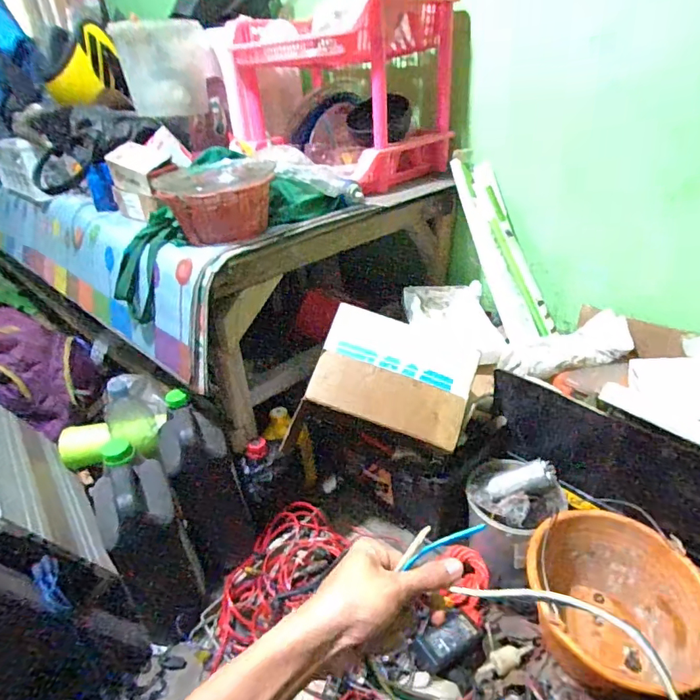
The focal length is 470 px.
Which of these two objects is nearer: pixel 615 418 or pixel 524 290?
pixel 615 418

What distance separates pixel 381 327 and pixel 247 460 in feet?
1.236

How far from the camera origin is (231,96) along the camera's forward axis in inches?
46.24

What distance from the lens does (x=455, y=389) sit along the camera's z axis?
2.621 feet

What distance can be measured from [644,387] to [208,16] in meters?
1.206

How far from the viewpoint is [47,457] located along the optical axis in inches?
35.99

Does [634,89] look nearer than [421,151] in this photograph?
Yes

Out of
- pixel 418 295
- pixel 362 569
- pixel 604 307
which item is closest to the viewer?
pixel 362 569

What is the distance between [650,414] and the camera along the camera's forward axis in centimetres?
67.4

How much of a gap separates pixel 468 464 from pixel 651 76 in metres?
0.745

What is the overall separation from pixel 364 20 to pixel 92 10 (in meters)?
1.377

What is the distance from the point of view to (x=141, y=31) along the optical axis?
43.15 inches

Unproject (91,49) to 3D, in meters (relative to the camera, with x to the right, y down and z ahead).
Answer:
(-0.635, -0.737, 1.149)

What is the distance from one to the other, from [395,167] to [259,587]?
890mm

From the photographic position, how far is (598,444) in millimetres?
799

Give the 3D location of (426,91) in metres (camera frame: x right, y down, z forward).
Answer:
(0.186, -0.628, 1.138)

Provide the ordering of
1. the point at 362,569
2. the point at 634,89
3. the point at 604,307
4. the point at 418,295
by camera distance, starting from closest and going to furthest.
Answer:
1. the point at 362,569
2. the point at 634,89
3. the point at 604,307
4. the point at 418,295

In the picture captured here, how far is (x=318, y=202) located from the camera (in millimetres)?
904

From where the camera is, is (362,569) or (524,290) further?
(524,290)

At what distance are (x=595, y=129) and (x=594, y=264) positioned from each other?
0.262 meters

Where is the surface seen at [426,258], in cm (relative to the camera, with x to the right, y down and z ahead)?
(19.3, -23.2, 118.2)

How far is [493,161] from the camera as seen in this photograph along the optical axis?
1034 millimetres

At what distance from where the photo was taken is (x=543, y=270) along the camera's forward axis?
1088 millimetres
